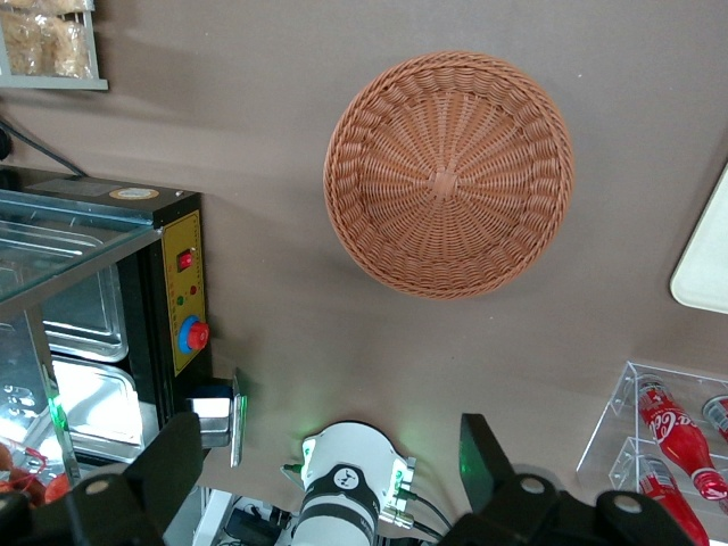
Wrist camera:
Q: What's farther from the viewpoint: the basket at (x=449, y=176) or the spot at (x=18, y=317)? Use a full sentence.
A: Comparing the spot at (x=18, y=317) and the basket at (x=449, y=176), the more distant object is the basket at (x=449, y=176).
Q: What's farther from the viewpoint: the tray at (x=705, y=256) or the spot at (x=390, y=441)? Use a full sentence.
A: Comparing the spot at (x=390, y=441) and the tray at (x=705, y=256), the more distant object is the spot at (x=390, y=441).
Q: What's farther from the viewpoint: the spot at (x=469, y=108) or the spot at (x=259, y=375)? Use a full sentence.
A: Comparing the spot at (x=259, y=375) and the spot at (x=469, y=108), the more distant object is the spot at (x=259, y=375).
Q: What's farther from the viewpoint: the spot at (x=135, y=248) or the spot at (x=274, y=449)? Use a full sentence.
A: Comparing the spot at (x=274, y=449) and the spot at (x=135, y=248), the more distant object is the spot at (x=274, y=449).
